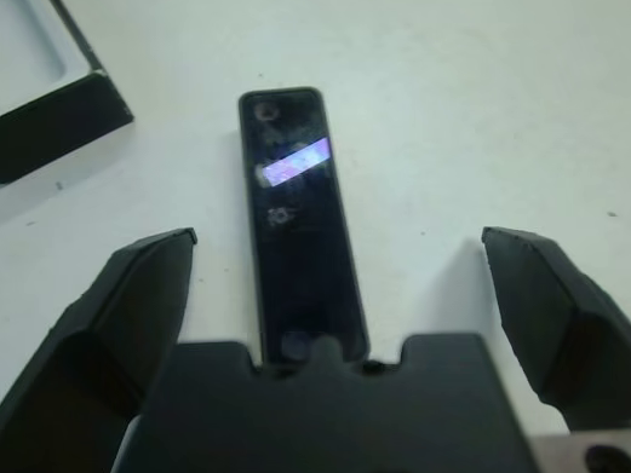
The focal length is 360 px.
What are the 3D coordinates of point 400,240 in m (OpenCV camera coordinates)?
(0.027, 0.001, 0.112)

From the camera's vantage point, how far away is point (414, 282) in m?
0.11

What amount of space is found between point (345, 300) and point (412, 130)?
70 millimetres

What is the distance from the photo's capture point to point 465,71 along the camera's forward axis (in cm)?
14.0

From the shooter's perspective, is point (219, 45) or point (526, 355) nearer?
point (526, 355)

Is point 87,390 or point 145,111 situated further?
point 145,111

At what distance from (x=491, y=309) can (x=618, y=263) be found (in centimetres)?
4.7

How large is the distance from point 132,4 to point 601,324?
188 millimetres

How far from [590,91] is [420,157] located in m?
0.08

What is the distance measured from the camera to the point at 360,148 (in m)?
0.13

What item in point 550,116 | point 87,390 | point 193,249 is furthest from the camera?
point 550,116

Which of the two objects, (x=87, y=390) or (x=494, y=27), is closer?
(x=87, y=390)

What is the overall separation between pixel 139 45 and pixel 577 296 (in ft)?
0.54

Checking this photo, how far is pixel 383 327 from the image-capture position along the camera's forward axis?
0.10m

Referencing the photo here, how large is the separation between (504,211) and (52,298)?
0.462 feet

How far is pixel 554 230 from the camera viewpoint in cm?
11.4

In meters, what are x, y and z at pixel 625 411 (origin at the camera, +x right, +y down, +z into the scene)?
(0.055, 0.031, 0.059)

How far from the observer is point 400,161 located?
0.406ft

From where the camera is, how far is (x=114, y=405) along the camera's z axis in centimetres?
7.7

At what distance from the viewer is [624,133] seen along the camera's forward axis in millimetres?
130

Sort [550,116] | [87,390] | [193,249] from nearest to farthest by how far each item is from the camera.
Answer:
[87,390]
[193,249]
[550,116]

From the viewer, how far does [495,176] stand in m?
0.12

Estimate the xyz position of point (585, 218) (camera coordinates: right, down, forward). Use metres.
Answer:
(0.091, -0.006, 0.116)
